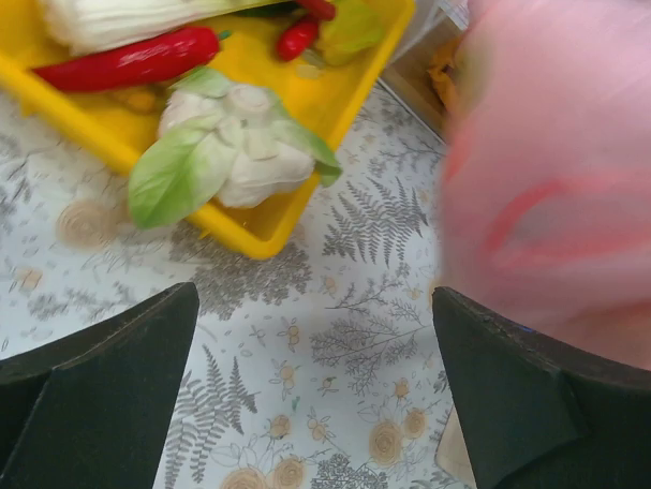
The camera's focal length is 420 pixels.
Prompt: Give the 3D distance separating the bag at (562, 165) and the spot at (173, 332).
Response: 15.3 cm.

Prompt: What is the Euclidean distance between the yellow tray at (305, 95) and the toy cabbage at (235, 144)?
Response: 17.7 cm.

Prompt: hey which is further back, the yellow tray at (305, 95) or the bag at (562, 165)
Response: The yellow tray.

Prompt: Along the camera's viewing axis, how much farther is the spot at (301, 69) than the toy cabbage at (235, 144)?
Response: 15.2 cm.

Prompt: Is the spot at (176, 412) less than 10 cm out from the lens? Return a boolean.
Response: False

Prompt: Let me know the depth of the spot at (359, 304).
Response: 42.3 cm.

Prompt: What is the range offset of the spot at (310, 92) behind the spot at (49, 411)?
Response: 37.4 cm.

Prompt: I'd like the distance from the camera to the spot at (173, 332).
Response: 12.6 cm.

